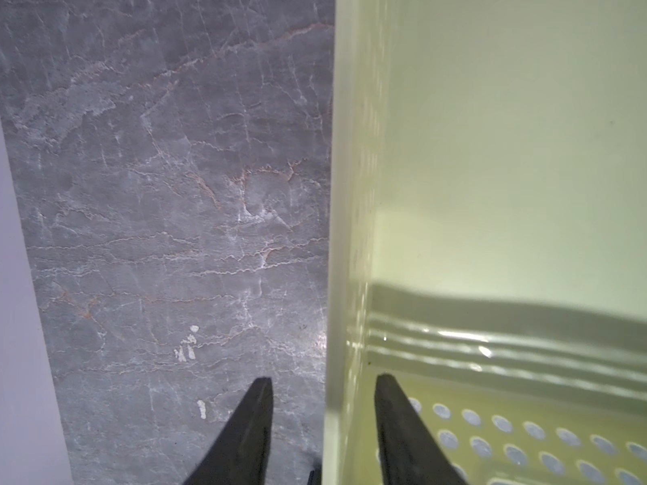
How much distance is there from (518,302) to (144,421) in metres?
0.306

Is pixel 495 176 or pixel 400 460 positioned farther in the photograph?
pixel 495 176

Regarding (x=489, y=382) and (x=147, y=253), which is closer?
(x=489, y=382)

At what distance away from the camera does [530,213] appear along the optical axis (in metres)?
0.138

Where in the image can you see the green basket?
[349, 168]

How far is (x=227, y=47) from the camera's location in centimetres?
15.3

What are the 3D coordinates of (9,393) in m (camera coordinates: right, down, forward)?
(-0.307, 0.138, 0.262)

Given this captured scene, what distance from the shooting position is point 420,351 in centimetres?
16.8

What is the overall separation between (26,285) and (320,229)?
27.7cm

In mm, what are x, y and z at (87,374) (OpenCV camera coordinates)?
(-216, 113, 246)

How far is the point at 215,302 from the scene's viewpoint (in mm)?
196

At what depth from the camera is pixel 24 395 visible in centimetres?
27.3

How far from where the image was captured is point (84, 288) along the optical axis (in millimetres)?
223

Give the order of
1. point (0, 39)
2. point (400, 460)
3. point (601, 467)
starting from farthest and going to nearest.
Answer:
point (0, 39) > point (601, 467) > point (400, 460)

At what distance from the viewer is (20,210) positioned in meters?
0.219

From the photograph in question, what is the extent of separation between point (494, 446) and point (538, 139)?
0.459 feet

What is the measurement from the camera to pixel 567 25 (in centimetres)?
11.8

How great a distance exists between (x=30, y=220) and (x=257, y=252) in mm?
204
